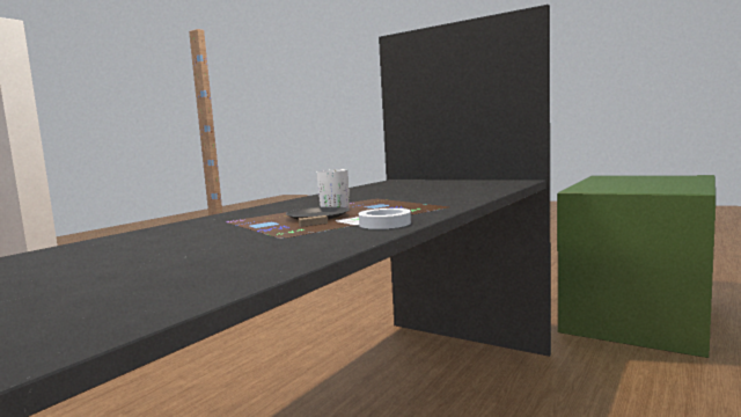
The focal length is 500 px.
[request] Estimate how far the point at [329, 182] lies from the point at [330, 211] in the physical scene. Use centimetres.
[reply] 7.3
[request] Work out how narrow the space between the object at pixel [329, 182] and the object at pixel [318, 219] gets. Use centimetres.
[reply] 15.9
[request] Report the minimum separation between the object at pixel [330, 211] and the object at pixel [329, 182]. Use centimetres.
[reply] 1.0
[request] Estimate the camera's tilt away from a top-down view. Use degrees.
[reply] 82
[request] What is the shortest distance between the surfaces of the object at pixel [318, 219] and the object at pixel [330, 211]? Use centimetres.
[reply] 1.2
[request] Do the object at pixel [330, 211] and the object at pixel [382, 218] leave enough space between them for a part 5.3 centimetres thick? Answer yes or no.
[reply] Yes
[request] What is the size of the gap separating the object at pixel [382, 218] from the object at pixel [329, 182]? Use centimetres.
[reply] 19.0
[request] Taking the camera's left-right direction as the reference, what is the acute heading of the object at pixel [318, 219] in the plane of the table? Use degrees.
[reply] 24
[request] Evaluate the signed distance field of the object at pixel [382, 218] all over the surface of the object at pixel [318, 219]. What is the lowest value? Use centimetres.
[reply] 7.5
